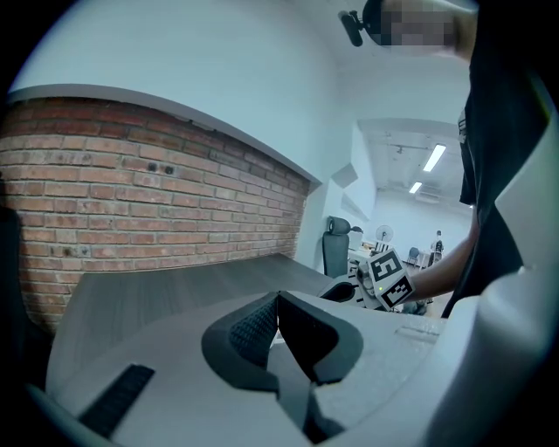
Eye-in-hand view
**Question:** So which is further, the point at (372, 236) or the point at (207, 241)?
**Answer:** point at (372, 236)

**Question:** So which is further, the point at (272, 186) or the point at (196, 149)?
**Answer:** point at (272, 186)

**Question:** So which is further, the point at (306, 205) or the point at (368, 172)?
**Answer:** point at (368, 172)

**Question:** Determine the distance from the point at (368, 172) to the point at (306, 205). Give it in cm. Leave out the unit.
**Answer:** 245.8

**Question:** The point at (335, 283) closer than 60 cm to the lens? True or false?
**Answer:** True

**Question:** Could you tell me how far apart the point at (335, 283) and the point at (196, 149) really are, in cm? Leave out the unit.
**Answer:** 69.3

